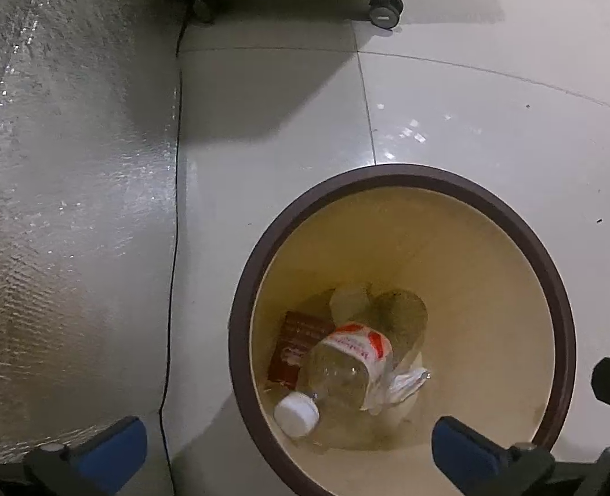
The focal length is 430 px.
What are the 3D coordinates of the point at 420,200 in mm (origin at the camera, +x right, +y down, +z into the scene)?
(85, -37, 312)

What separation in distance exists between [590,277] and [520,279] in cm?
40.1

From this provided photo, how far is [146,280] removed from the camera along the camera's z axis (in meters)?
0.420

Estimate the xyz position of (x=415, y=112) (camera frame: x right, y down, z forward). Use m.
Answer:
(0.170, -0.213, 0.635)

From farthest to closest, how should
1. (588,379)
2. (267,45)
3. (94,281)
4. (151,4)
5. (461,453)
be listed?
(267,45) > (588,379) > (151,4) > (94,281) > (461,453)

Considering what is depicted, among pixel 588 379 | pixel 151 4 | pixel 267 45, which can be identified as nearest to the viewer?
pixel 151 4

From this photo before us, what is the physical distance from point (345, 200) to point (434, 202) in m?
0.069

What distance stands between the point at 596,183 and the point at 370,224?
0.578 m

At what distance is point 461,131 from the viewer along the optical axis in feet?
2.085

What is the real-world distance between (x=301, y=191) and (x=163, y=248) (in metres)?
0.194

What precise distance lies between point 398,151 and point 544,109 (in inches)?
13.30

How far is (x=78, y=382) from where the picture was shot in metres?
0.247

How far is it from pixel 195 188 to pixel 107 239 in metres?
0.249

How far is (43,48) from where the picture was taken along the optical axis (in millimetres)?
195

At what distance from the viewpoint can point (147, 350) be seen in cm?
40.9

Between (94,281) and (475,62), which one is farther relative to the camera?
(475,62)

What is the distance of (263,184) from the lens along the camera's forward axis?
0.566m

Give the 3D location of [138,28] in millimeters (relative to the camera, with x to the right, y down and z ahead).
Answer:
(-165, -235, 385)

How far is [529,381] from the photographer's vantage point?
0.970 feet

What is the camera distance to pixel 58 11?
0.205 meters

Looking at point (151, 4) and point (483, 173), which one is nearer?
point (151, 4)

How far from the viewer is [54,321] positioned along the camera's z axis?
0.728ft
